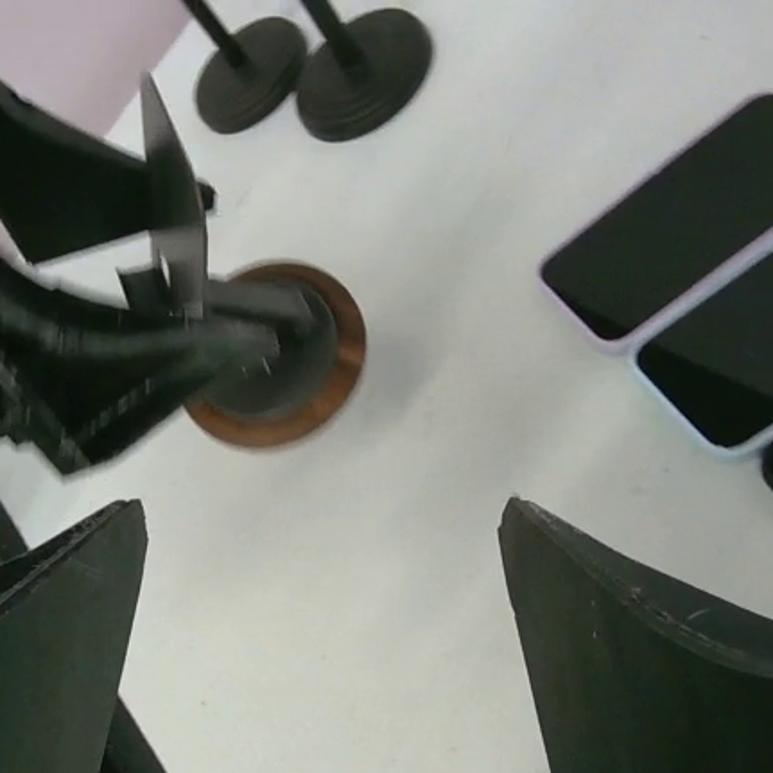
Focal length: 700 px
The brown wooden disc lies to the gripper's left.
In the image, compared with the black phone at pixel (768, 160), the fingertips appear lower.
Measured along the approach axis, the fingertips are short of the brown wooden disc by 120 mm.
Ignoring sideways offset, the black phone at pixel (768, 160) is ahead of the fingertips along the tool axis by 240 mm.
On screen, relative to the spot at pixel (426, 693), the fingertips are higher.
